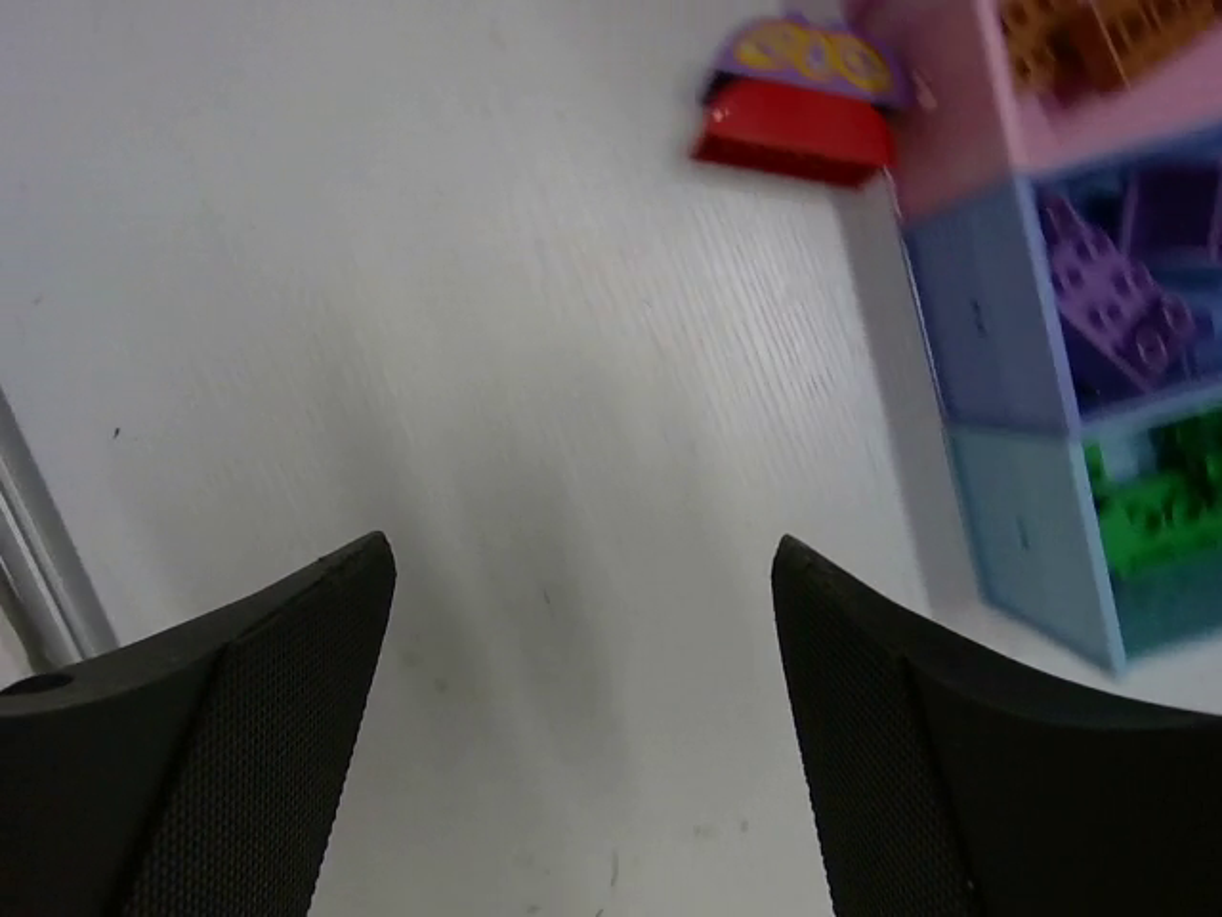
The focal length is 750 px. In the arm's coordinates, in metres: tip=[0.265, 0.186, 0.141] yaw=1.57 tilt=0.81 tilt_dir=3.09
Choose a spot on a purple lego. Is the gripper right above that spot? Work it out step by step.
Purple lego: at (1173, 199)
Spot straight below the gripper: (575, 485)
Error right in the image ~ 0.188 m
Error up in the image ~ 0.097 m
Image right, in the arm's axes = (cos(yaw), sin(yaw)) = (cos(1.57), sin(1.57)) = (0.001, 1.000)
Image up, in the arm's axes = (-sin(yaw), cos(yaw)) = (-1.000, 0.001)
Move = error right * image right + error up * image up = 0.188 * (0.001, 1.000) + 0.097 * (-1.000, 0.001) = (-0.097, 0.188) m
Goal = tip + move = (0.265, 0.186) + (-0.097, 0.188) = (0.168, 0.374) m
Distance to move = sqrt((-0.097)**2 + 0.188**2) = 0.212 m
Lined up (within 0.02 m)? 0.212 >= 0.02, so no
